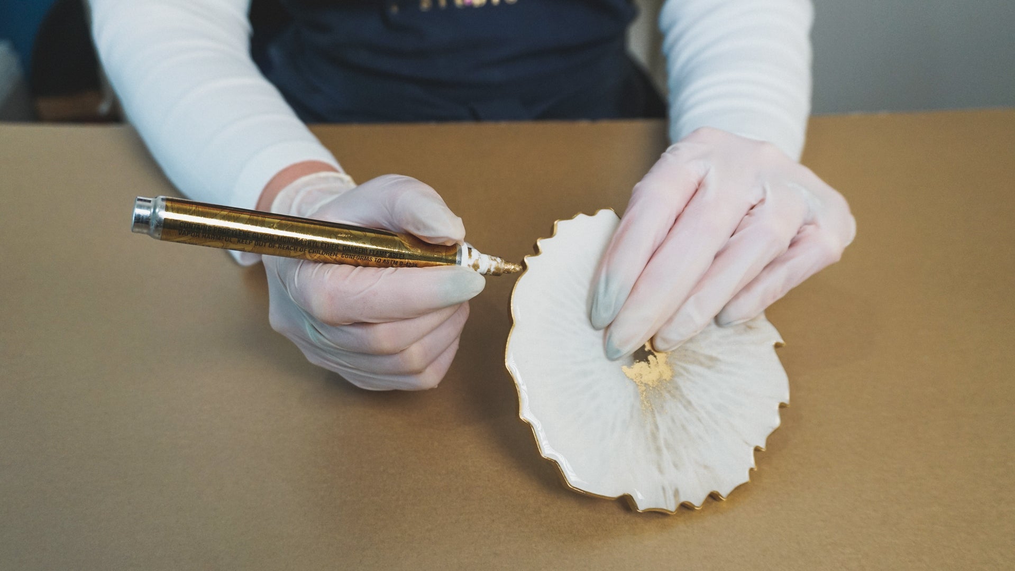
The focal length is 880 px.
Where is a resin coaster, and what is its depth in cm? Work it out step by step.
Pixel: (639, 393)
Endpoints: (512, 295), (747, 471)
Size in pixels = √((747 - 512)² + (471 - 295)²) = 294 px
Actual size ≈ 10.5 cm
Depth = focal length · actual size / size in pixels = 880 · 10.5 / 294 = 31.4 cm
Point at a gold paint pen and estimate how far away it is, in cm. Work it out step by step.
Pixel: (301, 236)
Endpoints: (134, 215), (521, 267)
Size in pixels = √((521 - 134)² + (267 - 215)²) = 390 px
Actual size ≈ 12.6 cm
Depth = focal length · actual size / size in pixels = 880 · 12.6 / 390 = 28.4 cm
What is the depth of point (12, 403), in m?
0.338
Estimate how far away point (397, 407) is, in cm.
34.5
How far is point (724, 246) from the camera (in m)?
0.355
